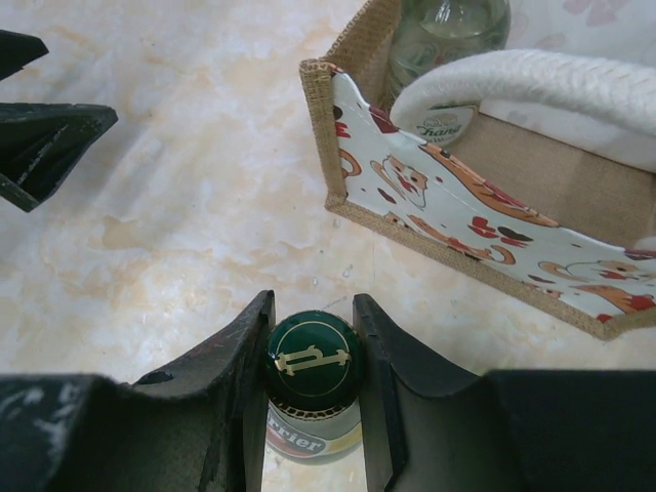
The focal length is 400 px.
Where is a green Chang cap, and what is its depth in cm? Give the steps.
Location: (315, 361)
Opposite edges: (314, 311), (314, 411)
Apparent size = 411 - 311 = 100 px
Physical size ~ 2.8 cm
Distance from the camera = focal length * physical size / apparent size = 400 * 2.8 / 100 = 11.2 cm
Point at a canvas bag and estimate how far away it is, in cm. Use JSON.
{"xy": [566, 258], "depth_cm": 17.9}
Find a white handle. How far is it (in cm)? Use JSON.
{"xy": [611, 91], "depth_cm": 6.5}
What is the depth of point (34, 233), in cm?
33.1
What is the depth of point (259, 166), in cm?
32.8
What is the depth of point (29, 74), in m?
0.38
